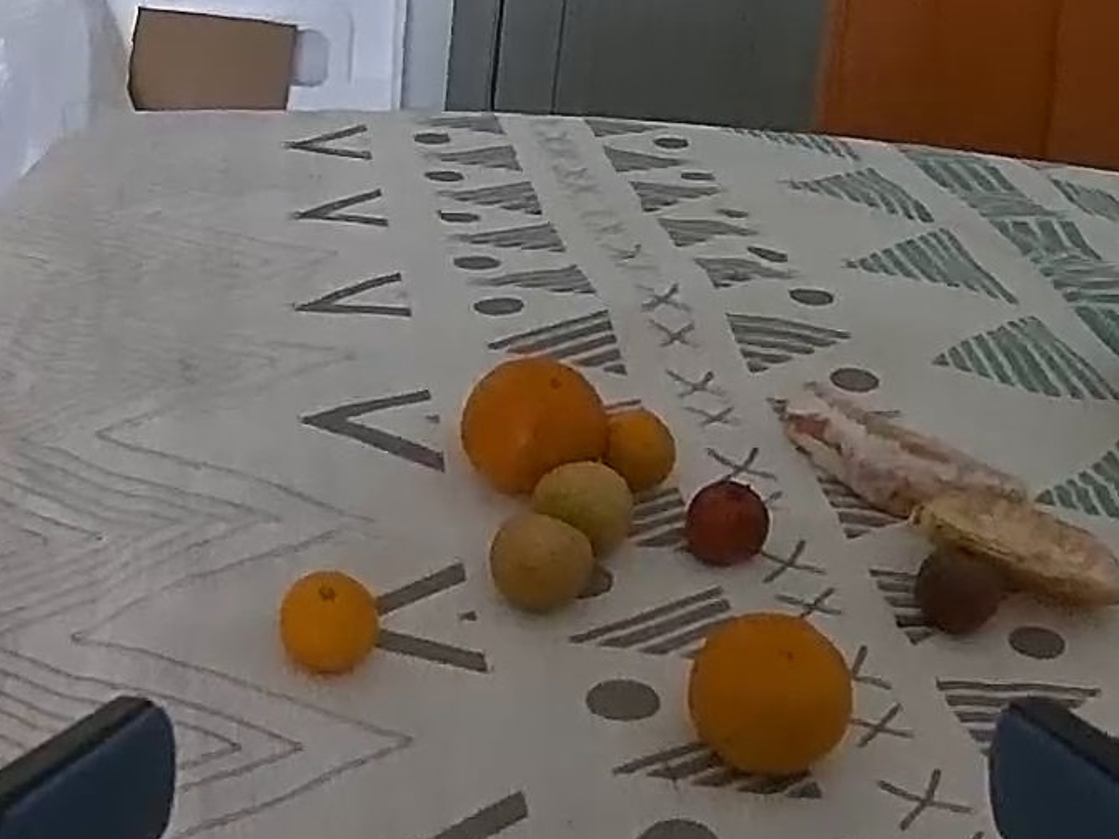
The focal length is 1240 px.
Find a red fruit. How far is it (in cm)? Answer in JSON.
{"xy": [728, 523], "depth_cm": 35.1}
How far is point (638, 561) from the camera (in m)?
0.353
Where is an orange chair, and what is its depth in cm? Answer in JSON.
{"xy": [1061, 29], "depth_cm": 95.2}
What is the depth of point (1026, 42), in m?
0.940
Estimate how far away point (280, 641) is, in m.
0.303
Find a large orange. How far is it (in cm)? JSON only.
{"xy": [770, 695], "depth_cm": 27.6}
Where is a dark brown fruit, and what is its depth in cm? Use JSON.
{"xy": [956, 590], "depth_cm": 33.5}
